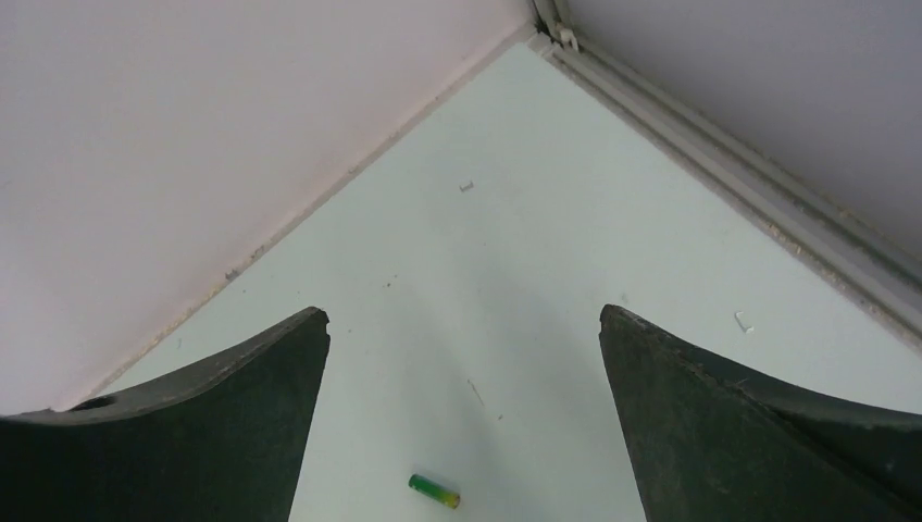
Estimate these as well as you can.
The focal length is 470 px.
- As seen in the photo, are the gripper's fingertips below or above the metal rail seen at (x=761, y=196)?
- below
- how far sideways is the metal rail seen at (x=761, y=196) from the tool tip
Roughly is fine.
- right 9in
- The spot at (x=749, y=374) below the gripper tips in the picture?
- yes
